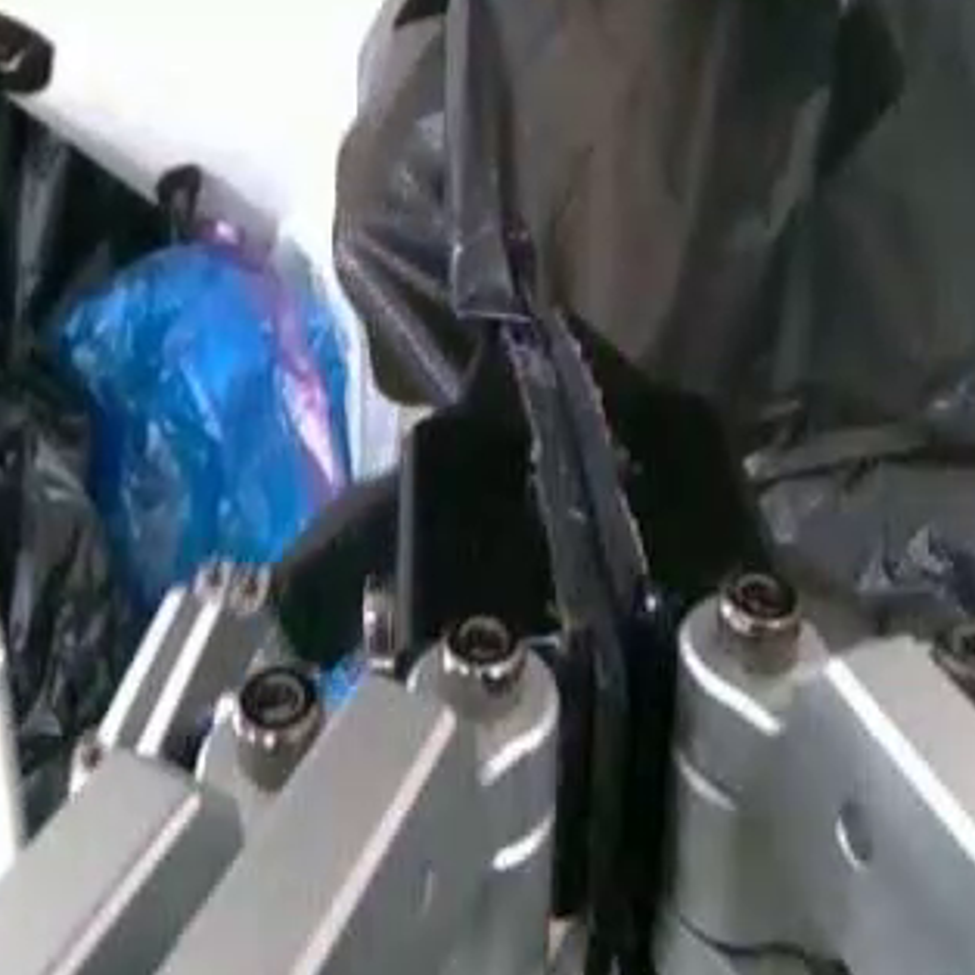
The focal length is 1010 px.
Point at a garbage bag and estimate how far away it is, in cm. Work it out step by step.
Pixel: (206, 361)
Opposite edges: (95, 456), (345, 362)
Apparent size = √((345 - 95)² + (456 - 362)²) = 267 px
Actual size ≈ 16.0 cm
Distance from the camera = focal length · actual size / apparent size = 1010 · 16.0 / 267 = 60.5 cm
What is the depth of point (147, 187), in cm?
74.4
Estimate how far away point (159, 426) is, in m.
0.618
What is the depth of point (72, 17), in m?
0.619
